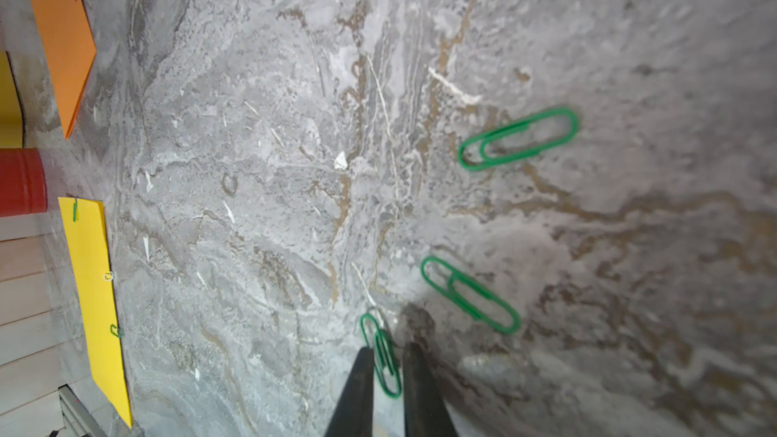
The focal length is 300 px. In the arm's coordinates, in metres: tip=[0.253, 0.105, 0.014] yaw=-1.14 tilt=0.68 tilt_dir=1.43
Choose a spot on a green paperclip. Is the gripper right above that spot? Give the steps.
Green paperclip: at (383, 358)
Going straight down, the gripper lands at: (405, 353)
Offset right in the picture ≈ -0.009 m
Offset up in the picture ≈ -0.005 m
Picture right, in the arm's axes = (cos(yaw), sin(yaw)) = (cos(-1.14), sin(-1.14)) = (0.418, -0.909)
Picture up, in the arm's axes = (-sin(yaw), cos(yaw)) = (0.909, 0.418)
Move = offset right × picture right + offset up × picture up = -0.009 × (0.418, -0.909) + (-0.005) × (0.909, 0.418) = (-0.008, 0.006) m
New position = tip + move = (0.253, 0.105) + (-0.008, 0.006) = (0.245, 0.111) m
Distance to move = √((-0.008)² + 0.006²) = 0.010 m
Lined up (within 0.02 m)? 0.010 < 0.02, so yes
